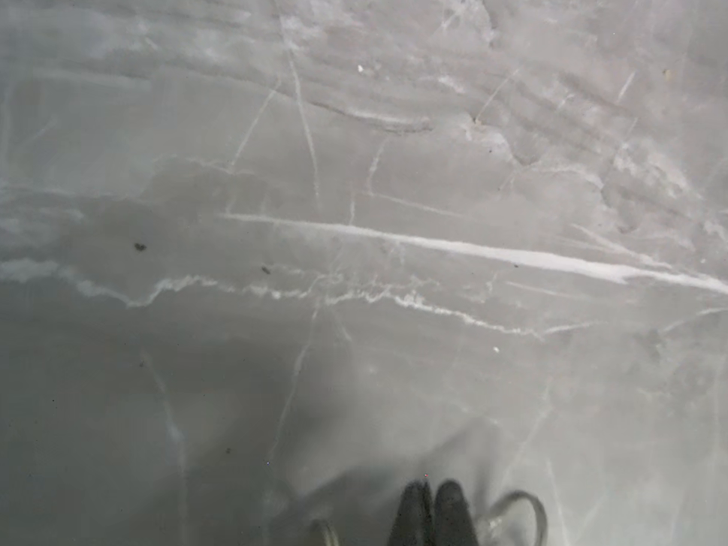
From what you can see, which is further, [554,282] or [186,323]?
[554,282]

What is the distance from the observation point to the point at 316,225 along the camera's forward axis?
140 mm

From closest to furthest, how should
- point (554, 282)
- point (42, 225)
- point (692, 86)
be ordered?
1. point (42, 225)
2. point (554, 282)
3. point (692, 86)

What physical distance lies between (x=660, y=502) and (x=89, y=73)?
0.19 metres

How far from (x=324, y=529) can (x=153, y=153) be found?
96 millimetres

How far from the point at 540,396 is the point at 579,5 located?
13.3cm

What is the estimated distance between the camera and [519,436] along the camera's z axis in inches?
5.52

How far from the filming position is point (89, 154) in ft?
0.43

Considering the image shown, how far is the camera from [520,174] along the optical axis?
0.15 m

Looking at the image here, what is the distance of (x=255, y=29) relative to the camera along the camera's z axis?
0.478ft

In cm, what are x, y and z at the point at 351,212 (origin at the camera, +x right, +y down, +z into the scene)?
(-0.3, -1.6, 14.2)

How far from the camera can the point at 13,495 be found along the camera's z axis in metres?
0.12

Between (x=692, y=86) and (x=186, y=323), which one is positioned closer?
(x=186, y=323)

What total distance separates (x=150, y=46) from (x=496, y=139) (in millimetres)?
101

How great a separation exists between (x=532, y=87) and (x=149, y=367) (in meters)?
0.14

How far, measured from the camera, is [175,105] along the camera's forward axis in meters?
0.14

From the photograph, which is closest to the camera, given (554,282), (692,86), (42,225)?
(42,225)

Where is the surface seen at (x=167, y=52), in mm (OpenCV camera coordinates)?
(-52, -56, 140)

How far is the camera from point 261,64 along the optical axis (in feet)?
0.47

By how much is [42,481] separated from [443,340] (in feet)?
0.31

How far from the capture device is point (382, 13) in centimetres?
15.4

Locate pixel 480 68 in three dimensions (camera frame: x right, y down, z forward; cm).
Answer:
(3.9, -6.3, 15.8)

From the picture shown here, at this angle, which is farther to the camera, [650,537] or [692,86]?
[692,86]
